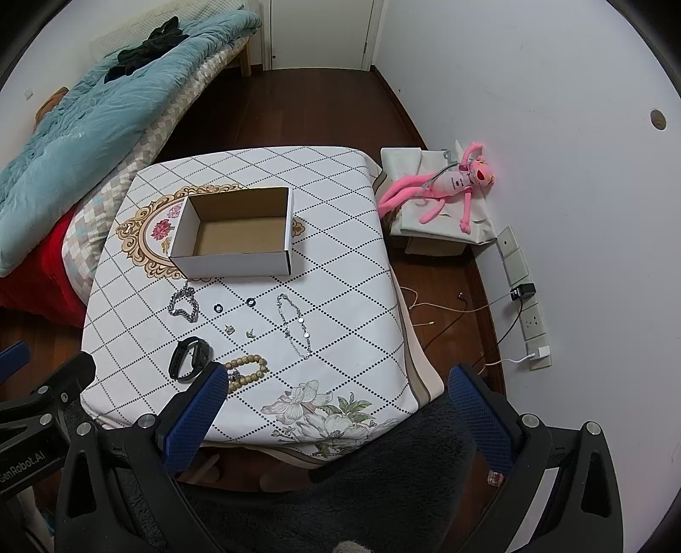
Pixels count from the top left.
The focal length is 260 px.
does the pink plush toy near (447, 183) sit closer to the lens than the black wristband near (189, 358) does no
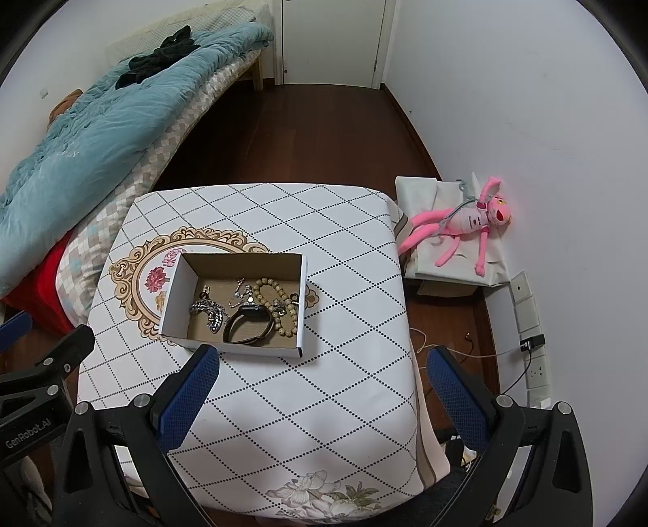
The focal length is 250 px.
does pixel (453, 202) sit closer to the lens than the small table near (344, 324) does no
